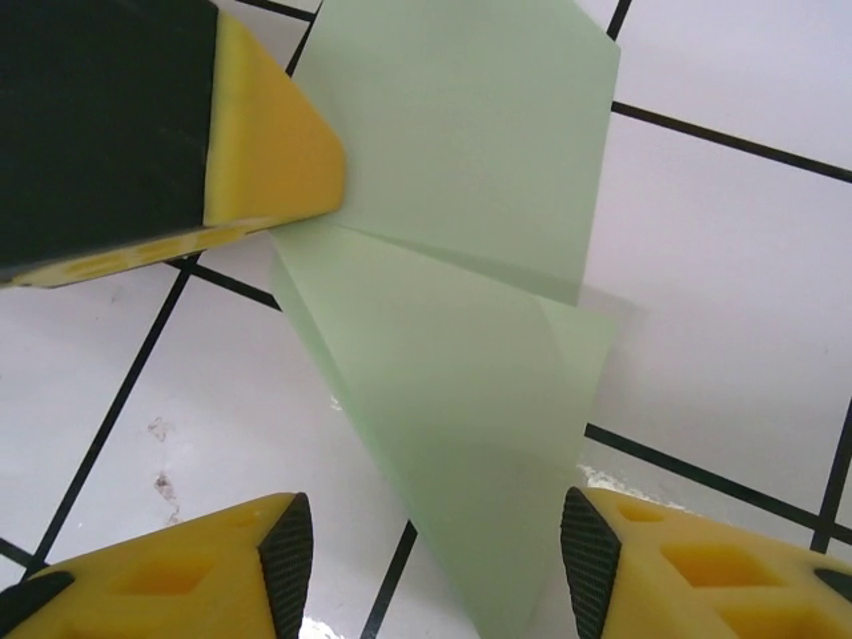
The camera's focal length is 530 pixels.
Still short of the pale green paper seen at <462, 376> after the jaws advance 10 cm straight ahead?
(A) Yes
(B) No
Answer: B
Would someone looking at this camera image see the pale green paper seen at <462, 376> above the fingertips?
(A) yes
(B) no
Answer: A
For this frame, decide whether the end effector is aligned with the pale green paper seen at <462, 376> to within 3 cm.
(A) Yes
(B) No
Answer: A
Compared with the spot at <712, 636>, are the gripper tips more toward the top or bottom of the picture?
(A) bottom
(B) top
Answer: B
